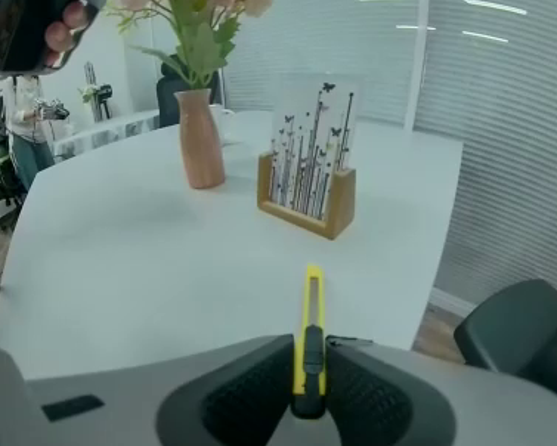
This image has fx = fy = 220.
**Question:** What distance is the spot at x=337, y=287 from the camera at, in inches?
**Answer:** ~6.2 in

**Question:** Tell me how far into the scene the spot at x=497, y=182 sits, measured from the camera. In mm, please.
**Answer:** ~538 mm

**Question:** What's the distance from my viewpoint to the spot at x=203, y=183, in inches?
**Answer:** ~12.5 in

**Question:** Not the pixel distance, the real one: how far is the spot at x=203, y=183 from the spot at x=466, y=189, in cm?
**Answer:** ~83.8 cm

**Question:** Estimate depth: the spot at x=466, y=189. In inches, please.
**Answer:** ~24.8 in

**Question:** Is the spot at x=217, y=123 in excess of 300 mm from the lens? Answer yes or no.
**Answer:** yes

